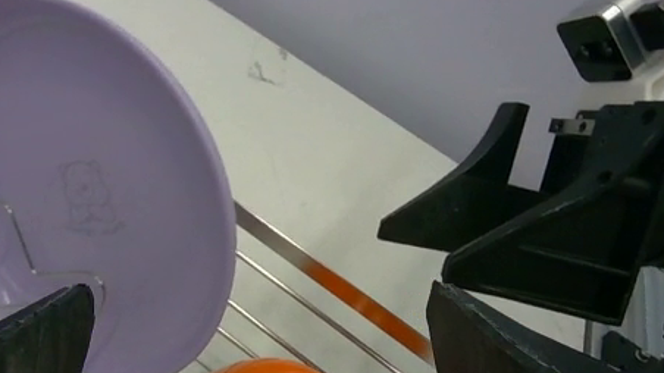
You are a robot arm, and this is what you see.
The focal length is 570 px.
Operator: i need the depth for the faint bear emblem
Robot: 11.5 inches
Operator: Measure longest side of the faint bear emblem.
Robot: 1.5 inches
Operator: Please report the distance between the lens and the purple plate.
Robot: 11.0 inches
